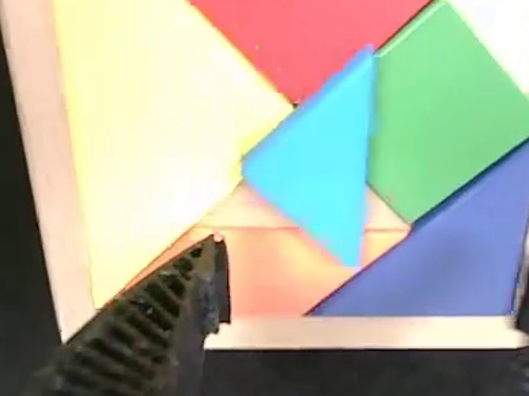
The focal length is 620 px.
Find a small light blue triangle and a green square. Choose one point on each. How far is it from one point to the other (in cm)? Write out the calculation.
Small light blue triangle: at (318, 159), depth ≈ 12.4 cm
Green square: at (450, 113), depth ≈ 12.8 cm
Offset in the image plane ≈ 2.9 cm
Depth offset = 12.8 - 12.4 = 0.4 cm
Distance = √(offset in the image plane² + depth offset²) = √(2.9² + 0.4²) = 2.9 cm
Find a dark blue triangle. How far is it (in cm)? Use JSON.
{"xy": [448, 259], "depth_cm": 14.7}
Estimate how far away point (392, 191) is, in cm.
13.6
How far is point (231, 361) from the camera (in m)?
0.167
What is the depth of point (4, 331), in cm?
16.0
